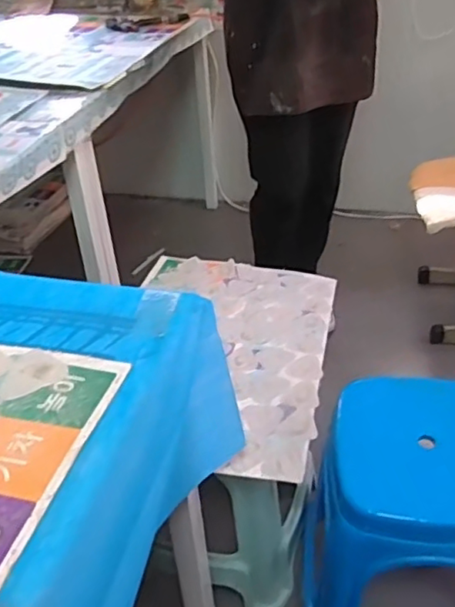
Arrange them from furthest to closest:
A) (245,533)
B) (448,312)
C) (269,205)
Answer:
1. (448,312)
2. (269,205)
3. (245,533)

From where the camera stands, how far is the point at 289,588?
44.68 inches

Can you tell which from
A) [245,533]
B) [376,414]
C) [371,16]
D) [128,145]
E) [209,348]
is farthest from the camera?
[128,145]

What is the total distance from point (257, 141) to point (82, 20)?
78.1 centimetres

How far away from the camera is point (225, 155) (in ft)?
7.339

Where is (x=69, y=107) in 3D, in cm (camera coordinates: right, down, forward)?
(-31.7, -40.2, 122.2)

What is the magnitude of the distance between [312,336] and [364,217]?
1314 mm

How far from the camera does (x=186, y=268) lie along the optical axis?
1256mm

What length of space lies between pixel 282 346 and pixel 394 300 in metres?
0.872

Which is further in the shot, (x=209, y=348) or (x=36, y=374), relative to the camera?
(x=209, y=348)

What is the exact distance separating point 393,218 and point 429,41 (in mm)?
629

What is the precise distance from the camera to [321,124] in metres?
1.428

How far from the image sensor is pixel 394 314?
173.7 centimetres

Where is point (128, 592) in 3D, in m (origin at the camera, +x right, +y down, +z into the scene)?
(-0.080, 0.239, 0.517)

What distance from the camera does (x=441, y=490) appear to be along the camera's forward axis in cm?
84.2

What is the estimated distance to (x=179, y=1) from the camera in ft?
6.370

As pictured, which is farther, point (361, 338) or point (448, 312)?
point (448, 312)

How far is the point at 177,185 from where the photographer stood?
2.394 metres

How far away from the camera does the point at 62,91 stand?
129.0 centimetres

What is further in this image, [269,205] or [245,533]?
[269,205]

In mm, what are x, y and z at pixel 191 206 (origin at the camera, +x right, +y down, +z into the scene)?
(-138, -394, 2391)

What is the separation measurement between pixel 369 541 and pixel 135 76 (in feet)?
3.843

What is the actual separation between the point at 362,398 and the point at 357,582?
260mm
